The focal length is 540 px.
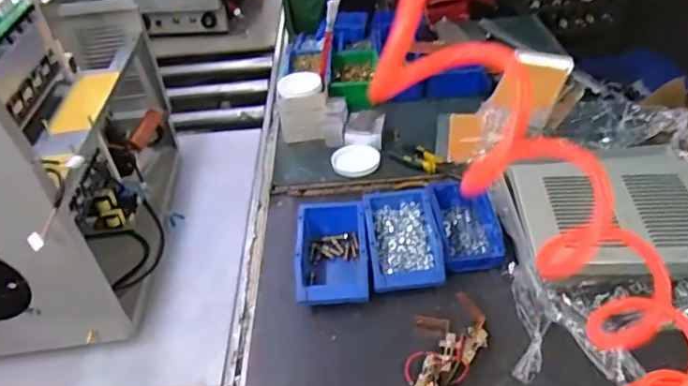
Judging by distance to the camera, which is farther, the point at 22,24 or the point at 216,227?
the point at 216,227

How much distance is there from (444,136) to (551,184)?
31.5 cm

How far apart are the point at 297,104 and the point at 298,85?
0.041 m

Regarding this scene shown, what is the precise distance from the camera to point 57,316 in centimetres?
77.0

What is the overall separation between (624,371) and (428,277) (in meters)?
0.295

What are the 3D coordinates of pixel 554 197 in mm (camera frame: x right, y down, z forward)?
(342, 7, 878)

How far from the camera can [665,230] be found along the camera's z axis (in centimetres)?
82.6

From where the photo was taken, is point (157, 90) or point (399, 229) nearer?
point (399, 229)

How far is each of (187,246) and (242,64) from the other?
0.986 m

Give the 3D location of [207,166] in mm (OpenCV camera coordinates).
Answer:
(-292, -57, 1172)

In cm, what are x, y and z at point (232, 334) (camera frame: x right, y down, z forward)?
(-17.3, 22.1, 84.5)

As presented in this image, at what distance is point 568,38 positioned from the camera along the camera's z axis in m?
2.656

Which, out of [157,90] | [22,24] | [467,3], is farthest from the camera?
[467,3]

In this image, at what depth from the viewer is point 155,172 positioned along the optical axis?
1.140m

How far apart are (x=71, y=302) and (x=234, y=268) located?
266 millimetres

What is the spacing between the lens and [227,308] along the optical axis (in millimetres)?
883

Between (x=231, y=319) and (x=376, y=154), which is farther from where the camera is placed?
(x=376, y=154)

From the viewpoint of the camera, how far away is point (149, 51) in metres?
1.112

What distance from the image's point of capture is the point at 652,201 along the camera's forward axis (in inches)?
34.28

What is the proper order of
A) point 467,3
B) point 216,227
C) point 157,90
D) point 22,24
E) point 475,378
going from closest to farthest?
point 475,378 → point 22,24 → point 216,227 → point 157,90 → point 467,3

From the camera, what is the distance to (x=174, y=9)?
168.4 cm

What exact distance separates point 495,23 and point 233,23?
80.7 centimetres

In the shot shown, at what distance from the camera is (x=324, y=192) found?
3.504 feet
